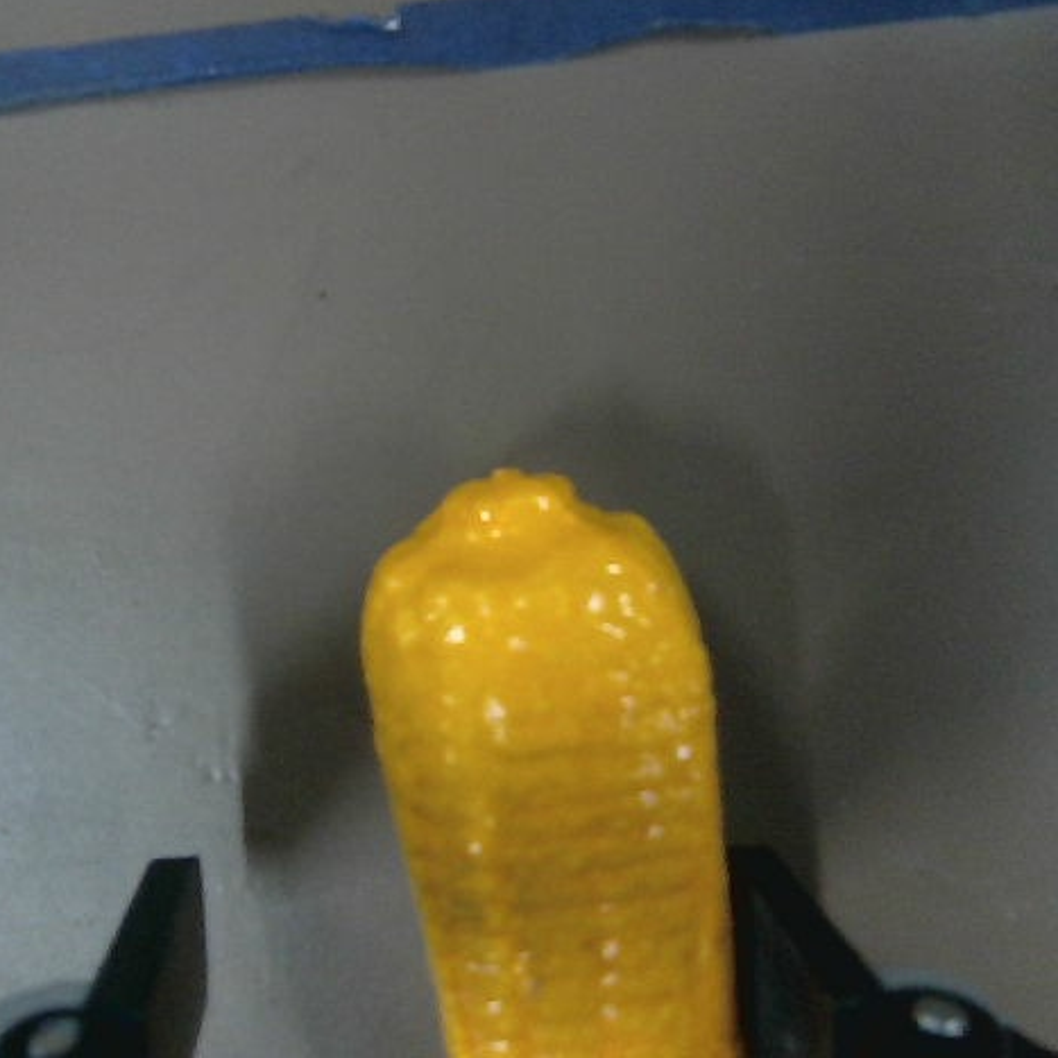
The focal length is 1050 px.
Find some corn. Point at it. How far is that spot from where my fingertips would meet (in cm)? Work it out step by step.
Where the fingertips would meet: at (458, 900), depth ~ 16.0 cm
Corn: at (538, 671), depth ~ 12.2 cm
Ahead = object depth - fingertip depth = 12.2 - 16.0 = -3.8 cm
Right of the fingertips ~ 0.7 cm
Down from the fingertips ~ -4.1 cm
Total distance = sqrt(ahead**2 + right**2 + down**2) = sqrt((-3.8)**2 + 0.7**2 + (-4.1)**2) = 5.6 cm
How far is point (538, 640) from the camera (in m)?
0.122
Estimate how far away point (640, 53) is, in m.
0.144
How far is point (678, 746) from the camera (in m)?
0.125
